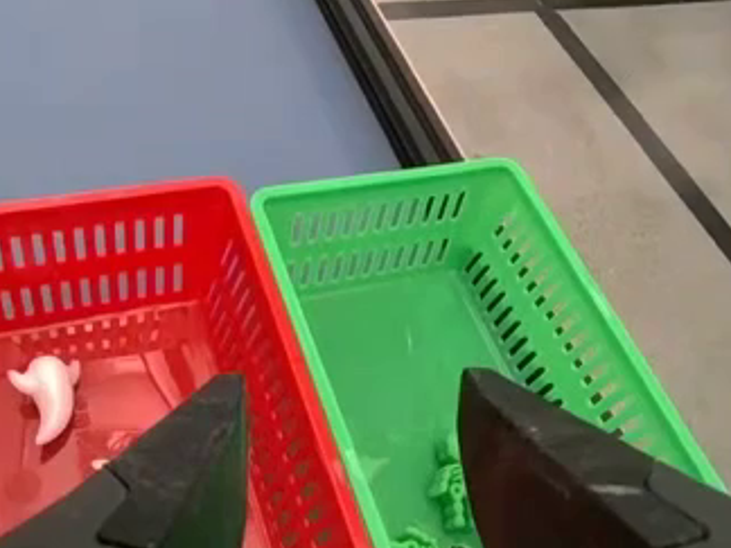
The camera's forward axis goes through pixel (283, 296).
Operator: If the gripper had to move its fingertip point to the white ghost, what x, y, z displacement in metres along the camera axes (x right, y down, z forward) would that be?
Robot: (-0.089, 0.016, 0.142)
